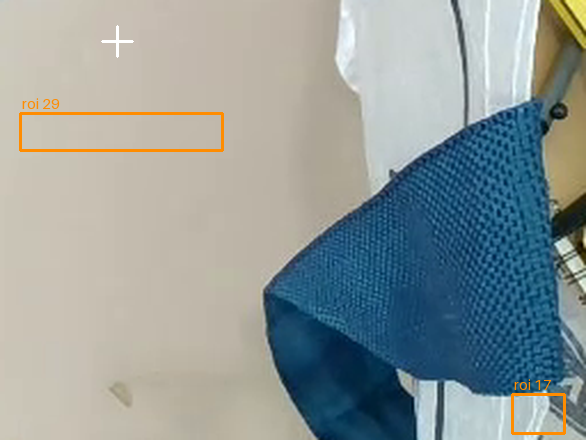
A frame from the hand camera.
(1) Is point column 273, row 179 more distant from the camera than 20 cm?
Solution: Yes
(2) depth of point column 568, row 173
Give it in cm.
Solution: 29.4
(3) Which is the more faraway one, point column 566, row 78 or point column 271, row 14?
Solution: point column 271, row 14
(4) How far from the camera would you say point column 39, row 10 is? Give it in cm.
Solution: 40.2
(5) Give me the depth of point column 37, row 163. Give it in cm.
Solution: 39.2
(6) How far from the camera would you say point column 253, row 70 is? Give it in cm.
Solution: 38.7
